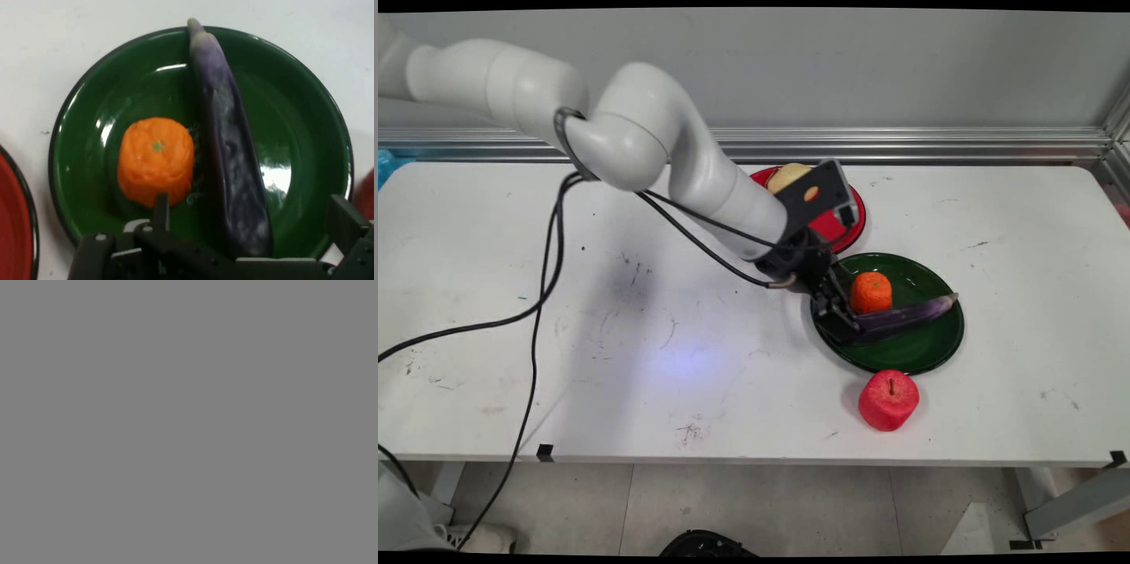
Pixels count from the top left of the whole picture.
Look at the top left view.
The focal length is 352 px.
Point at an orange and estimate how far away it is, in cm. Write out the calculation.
Pixel: (156, 160)
Endpoints: (152, 206), (160, 117)
Span in the image = sqrt((160 - 152)**2 + (206 - 117)**2) = 89 px
True span ~ 6.3 cm
Distance from the camera = focal length * true span / span in the image = 352 * 6.3 / 89 = 24.9 cm
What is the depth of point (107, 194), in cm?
26.6
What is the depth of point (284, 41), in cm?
34.3
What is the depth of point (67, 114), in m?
0.269
